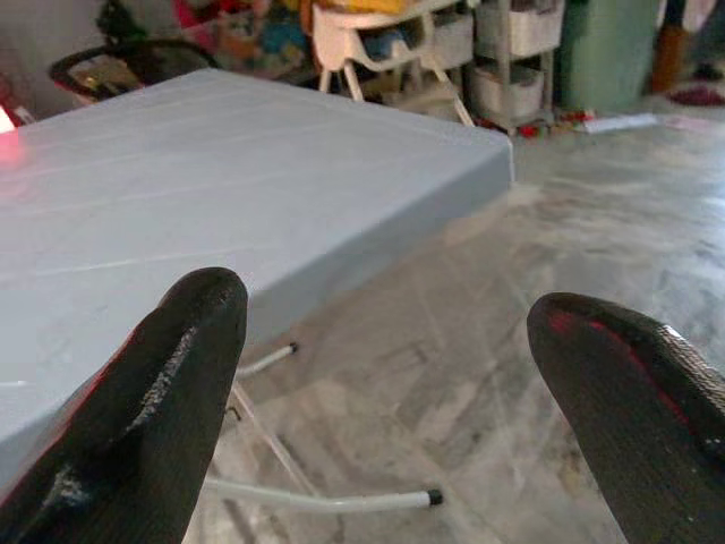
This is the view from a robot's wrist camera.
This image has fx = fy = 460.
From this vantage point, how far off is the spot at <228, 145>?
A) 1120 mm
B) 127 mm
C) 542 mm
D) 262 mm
C
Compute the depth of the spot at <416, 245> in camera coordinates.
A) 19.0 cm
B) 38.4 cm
B
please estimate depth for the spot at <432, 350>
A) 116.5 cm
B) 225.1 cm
A
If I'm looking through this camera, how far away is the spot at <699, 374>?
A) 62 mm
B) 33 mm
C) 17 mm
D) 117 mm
A
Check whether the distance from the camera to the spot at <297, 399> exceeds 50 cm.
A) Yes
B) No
A
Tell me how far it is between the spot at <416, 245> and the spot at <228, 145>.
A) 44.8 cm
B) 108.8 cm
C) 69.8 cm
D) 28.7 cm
D
